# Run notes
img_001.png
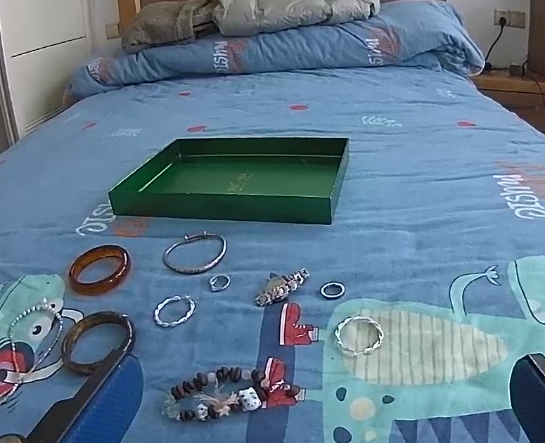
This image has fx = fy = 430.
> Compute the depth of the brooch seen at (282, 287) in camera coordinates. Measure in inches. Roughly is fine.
The brooch seen at (282, 287) sits about 16 in away.
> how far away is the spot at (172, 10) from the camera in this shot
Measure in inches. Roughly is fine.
60 in, roughly.
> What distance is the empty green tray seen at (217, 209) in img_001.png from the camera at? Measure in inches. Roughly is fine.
It's 21 in away.
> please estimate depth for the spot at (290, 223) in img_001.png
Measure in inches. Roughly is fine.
That's 20 in.
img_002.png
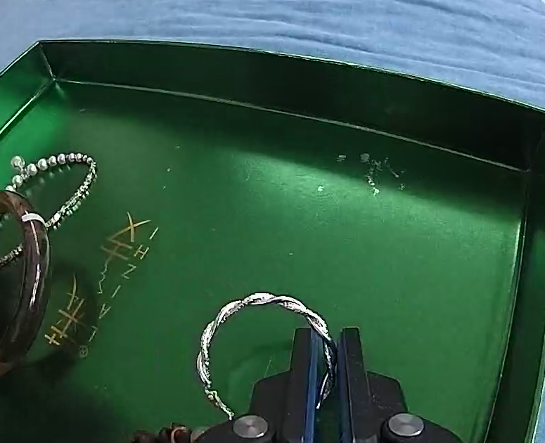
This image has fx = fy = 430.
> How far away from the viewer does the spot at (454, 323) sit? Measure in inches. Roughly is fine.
The camera is 5 in from the spot at (454, 323).
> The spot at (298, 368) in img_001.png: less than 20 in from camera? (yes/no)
Yes.
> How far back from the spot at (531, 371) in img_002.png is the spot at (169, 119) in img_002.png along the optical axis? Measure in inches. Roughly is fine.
Something like 5 in.
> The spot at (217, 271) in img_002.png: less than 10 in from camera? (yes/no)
Yes.
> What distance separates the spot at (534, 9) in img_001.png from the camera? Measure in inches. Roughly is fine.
Around 64 in.
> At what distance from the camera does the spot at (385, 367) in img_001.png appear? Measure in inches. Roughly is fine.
I'd say 12 in.
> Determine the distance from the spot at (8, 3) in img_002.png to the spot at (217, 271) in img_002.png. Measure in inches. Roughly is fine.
Approximately 22 in.
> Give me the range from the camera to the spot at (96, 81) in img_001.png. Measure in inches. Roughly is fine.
Depth: 61 in.
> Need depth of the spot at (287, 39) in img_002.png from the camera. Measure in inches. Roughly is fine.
10 in, roughly.
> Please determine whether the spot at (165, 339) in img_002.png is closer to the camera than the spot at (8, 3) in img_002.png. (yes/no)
Yes.
